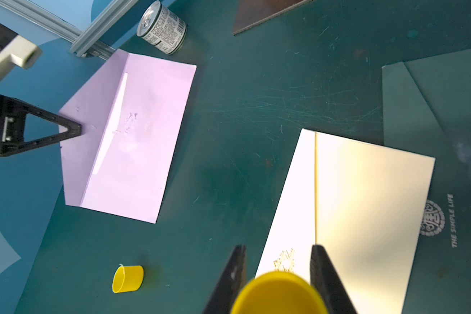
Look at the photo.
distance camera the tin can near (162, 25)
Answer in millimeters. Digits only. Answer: 460
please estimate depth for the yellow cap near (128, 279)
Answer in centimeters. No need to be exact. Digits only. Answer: 30
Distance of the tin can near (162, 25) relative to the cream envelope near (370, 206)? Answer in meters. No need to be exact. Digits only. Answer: 0.46
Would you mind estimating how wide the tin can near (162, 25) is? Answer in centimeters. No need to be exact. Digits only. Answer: 9
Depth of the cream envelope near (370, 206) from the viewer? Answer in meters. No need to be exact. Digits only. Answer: 0.18
